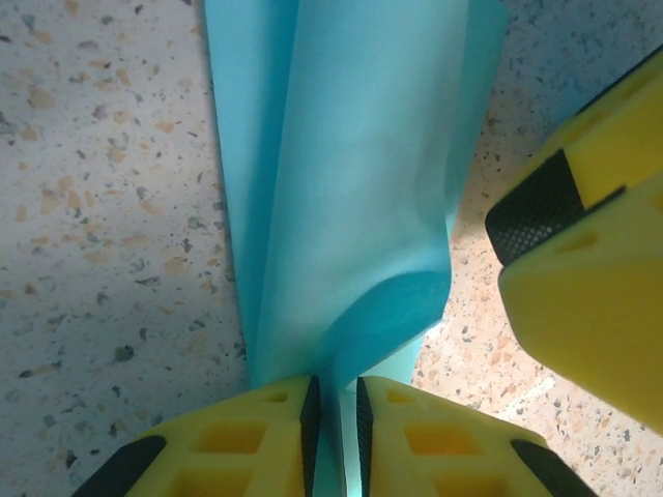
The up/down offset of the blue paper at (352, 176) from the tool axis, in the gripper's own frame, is 5 cm up.
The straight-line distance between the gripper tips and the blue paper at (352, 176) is 5 cm.
